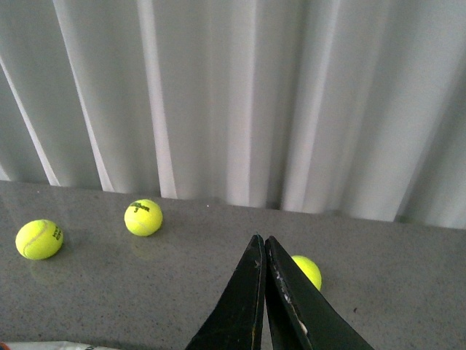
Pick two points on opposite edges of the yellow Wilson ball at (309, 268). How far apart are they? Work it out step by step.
Physical span ≈ 4.8 cm
Edge pixels: (299, 256), (321, 282)
Apparent span = sqrt((321 - 299)^2 + (282 - 256)^2) = 34 px
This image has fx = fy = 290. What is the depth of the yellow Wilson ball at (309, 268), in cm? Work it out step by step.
Distance = focal length * physical span / apparent span = 290 * 4.8 / 34 = 40.9 cm
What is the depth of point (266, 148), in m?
0.586
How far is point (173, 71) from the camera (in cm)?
51.6
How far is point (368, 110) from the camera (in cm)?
52.7
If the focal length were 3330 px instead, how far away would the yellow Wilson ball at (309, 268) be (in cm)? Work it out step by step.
Distance = focal length * physical span / apparent span = 3330 * 4.8 / 34 = 470.1 cm
